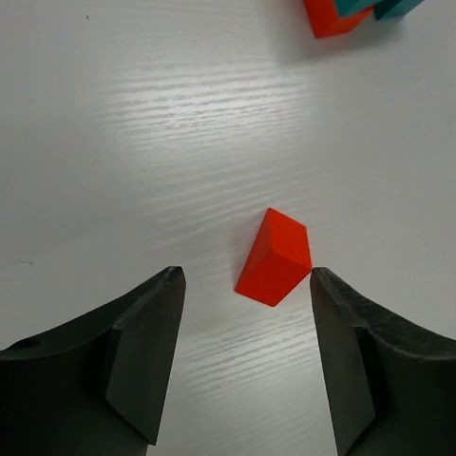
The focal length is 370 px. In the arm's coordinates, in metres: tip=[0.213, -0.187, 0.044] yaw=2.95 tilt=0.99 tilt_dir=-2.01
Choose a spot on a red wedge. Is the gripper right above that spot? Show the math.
Red wedge: at (275, 258)
Spot straight below the gripper: (220, 270)
Offset right in the image ≈ 0.021 m
Offset up in the image ≈ 0.006 m
Image right, in the arm's axes = (cos(yaw), sin(yaw)) = (cos(2.95), sin(2.95)) = (-0.982, 0.190)
Image up, in the arm's axes = (-sin(yaw), cos(yaw)) = (-0.190, -0.982)
Move = offset right * image right + offset up * image up = 0.021 * (-0.982, 0.190) + 0.006 * (-0.190, -0.982) = (-0.022, -0.002) m
Target = tip + move = (0.213, -0.187) + (-0.022, -0.002) = (0.191, -0.189) m
Length of the move = sqrt((-0.022)^2 + (-0.002)^2) = 0.022 m
Lined up (within 0.02 m)? 0.022 >= 0.02, so no
